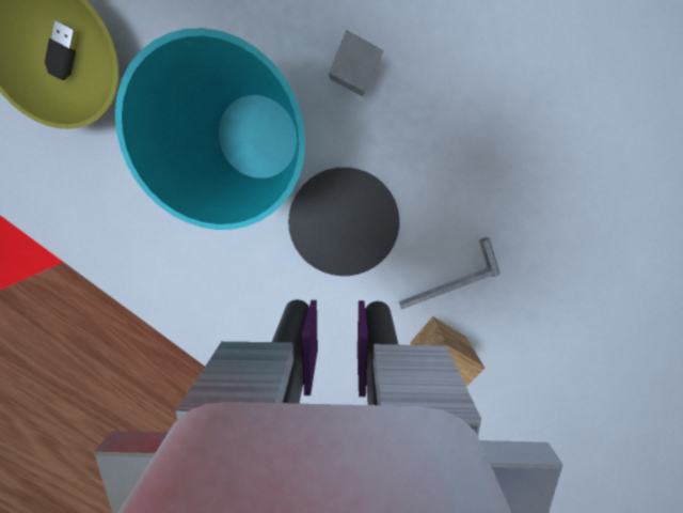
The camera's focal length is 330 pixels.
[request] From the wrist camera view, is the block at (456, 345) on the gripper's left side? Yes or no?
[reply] No
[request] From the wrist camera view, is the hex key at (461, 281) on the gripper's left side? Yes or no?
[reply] No
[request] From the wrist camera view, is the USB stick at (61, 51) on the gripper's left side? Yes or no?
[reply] Yes
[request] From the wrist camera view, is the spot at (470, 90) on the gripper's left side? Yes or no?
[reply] No
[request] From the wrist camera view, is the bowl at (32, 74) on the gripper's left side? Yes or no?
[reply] Yes
